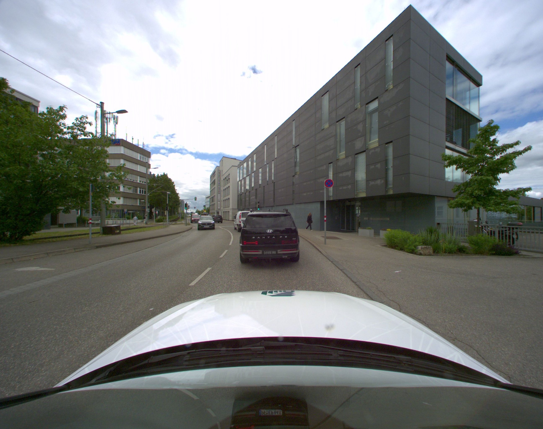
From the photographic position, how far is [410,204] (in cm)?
1458

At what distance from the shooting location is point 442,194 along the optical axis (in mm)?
13317

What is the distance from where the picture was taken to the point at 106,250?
30.6 ft

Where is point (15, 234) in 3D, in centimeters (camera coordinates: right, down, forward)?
(-1233, 101, 965)

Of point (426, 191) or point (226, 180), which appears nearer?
point (426, 191)

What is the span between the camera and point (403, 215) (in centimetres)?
1496

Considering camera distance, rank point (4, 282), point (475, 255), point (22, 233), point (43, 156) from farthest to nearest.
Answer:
point (22, 233), point (43, 156), point (475, 255), point (4, 282)

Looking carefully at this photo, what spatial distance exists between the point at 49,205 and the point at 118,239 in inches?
137

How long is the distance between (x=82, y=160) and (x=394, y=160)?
17107 millimetres

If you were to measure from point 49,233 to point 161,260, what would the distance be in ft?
57.7

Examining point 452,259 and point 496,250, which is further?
point 496,250

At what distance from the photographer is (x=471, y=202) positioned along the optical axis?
8414 millimetres

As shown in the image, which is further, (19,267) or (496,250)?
(496,250)

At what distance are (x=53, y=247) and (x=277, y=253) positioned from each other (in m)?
10.5

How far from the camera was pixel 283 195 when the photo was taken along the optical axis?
25.8 metres

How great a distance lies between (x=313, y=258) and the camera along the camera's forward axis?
704 centimetres

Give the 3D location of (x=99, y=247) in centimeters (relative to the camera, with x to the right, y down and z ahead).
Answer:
(-860, 164, 992)

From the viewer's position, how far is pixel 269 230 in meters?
5.49

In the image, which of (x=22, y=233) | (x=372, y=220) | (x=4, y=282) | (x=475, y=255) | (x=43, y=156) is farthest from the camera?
(x=372, y=220)

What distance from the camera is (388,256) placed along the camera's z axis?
282 inches

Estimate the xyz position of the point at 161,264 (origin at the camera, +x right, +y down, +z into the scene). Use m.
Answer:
(-3.74, 1.65, 6.69)

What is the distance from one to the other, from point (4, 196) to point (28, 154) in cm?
193

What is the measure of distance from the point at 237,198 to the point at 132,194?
30.1 meters
